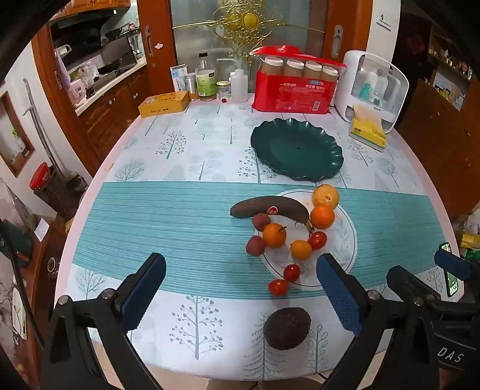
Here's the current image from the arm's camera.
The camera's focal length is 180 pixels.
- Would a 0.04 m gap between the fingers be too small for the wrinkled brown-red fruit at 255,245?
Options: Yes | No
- No
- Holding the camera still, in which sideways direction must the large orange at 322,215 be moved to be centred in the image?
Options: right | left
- left
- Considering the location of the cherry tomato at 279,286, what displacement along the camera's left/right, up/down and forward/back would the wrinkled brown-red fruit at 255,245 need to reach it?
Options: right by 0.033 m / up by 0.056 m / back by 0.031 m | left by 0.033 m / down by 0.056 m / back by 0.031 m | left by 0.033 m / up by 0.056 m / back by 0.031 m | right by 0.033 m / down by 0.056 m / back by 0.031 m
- right by 0.033 m / down by 0.056 m / back by 0.031 m
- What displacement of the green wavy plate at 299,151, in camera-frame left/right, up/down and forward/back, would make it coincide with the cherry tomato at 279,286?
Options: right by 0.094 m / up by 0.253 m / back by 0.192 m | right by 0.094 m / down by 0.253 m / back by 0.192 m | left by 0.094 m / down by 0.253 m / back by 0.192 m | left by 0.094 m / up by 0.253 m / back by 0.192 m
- left by 0.094 m / down by 0.253 m / back by 0.192 m
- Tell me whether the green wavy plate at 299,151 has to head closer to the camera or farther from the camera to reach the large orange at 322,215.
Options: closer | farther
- closer
